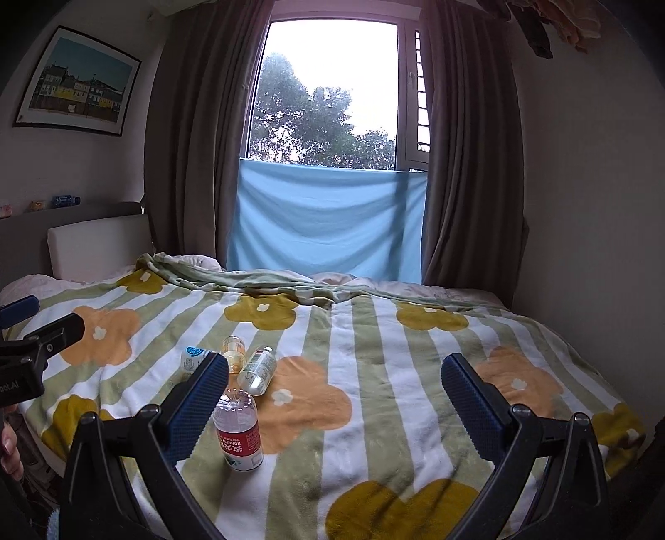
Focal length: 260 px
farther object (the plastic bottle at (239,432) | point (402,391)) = point (402,391)
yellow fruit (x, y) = Yellow fruit not found.
